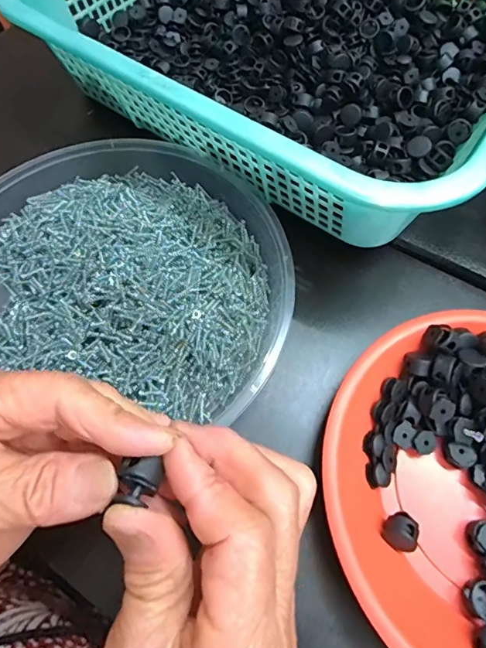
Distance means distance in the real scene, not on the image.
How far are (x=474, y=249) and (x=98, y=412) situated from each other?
281 mm

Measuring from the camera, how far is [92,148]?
1.068 ft

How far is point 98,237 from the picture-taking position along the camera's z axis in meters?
0.300

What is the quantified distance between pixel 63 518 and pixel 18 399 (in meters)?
0.046

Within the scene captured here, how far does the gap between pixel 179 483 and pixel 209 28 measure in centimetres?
39.3

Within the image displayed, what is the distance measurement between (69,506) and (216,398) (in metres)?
0.125

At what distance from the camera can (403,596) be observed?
252mm

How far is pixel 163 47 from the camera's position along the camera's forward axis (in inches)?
15.19

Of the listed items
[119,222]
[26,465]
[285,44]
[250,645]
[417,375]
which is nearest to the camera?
[250,645]

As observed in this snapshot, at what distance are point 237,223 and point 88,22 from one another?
0.247m

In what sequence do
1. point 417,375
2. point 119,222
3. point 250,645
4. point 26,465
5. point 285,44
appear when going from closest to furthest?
point 250,645 → point 26,465 → point 417,375 → point 119,222 → point 285,44

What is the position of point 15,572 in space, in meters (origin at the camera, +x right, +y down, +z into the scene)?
(-0.189, 0.201, 0.408)

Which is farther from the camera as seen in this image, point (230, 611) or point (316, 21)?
point (316, 21)

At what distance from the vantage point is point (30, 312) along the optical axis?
29.5 cm

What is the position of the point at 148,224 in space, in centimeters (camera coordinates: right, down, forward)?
(-6.6, -7.0, 30.0)

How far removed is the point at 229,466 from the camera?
18.0 centimetres

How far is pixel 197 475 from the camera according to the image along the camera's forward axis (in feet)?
0.556

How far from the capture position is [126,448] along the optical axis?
16.8 centimetres

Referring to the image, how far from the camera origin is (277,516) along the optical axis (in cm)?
16.9

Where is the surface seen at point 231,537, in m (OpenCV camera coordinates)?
(-0.004, 0.068, 0.156)

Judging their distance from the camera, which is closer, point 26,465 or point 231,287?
point 26,465

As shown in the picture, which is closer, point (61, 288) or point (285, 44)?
point (61, 288)

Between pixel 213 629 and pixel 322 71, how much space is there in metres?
0.369
